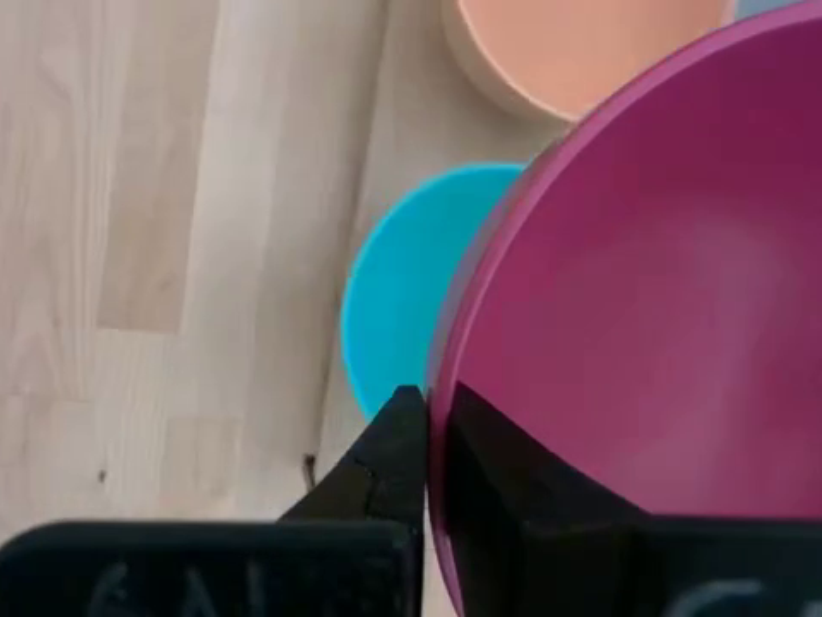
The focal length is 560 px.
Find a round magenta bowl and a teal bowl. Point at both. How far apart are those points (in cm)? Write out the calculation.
Round magenta bowl: pixel (679, 317), depth: about 13.6 cm
Teal bowl: pixel (420, 239), depth: about 26.3 cm
Gap in the image plane: about 6.3 cm
Depth gap = 26.3 - 13.6 = 12.7 cm
Straight-line distance = sqrt(gap in the image plane^2 + depth gap^2) = sqrt(6.3^2 + 12.7^2) = 14.2 cm
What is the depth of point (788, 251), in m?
0.13
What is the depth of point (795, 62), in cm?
10.3
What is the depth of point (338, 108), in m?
0.35
